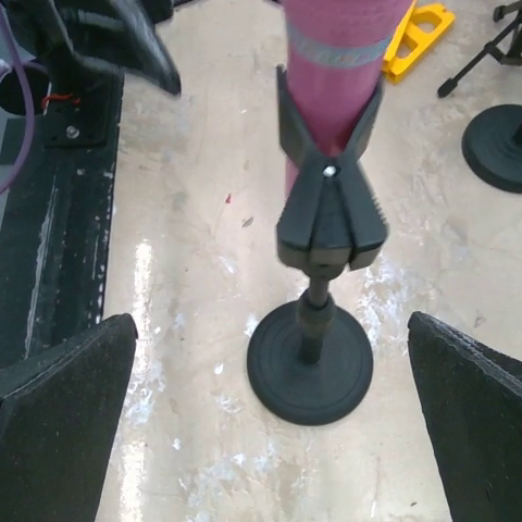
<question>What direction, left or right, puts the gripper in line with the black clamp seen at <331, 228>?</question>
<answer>right</answer>
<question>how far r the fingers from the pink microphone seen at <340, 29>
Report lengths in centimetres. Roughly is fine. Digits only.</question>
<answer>10</answer>
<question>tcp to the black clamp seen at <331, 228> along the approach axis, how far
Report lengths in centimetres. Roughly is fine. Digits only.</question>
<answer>4</answer>
